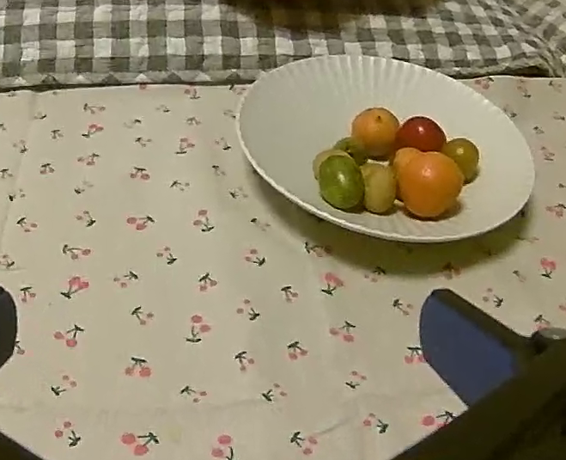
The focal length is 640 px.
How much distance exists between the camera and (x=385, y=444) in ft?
1.000

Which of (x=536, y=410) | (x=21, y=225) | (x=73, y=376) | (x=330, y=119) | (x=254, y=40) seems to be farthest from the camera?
(x=254, y=40)

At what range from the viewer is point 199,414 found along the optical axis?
12.14 inches

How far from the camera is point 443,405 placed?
326mm

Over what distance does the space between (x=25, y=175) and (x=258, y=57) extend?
0.218 meters

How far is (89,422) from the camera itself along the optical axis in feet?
0.971

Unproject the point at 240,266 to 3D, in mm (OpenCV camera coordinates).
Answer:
(-25, 22, 379)

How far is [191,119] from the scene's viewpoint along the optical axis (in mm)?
483

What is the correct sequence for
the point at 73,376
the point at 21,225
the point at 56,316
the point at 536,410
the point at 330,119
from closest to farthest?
1. the point at 536,410
2. the point at 73,376
3. the point at 56,316
4. the point at 21,225
5. the point at 330,119

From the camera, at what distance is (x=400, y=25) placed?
0.563 meters

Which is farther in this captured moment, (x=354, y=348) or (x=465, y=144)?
(x=465, y=144)

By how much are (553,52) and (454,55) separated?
13.0cm

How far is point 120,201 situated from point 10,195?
0.076m

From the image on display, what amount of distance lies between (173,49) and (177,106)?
5.1cm

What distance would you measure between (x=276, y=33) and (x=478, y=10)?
22.7 cm

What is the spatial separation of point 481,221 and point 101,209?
241mm

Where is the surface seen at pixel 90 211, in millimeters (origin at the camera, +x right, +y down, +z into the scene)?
(-124, -10, 402)

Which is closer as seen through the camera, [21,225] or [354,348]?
[354,348]

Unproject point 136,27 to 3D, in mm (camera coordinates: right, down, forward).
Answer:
(-121, -166, 502)

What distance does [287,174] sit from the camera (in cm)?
40.7

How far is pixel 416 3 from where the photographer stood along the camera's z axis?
0.587m

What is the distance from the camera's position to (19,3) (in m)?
0.485

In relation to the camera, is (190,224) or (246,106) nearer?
(190,224)
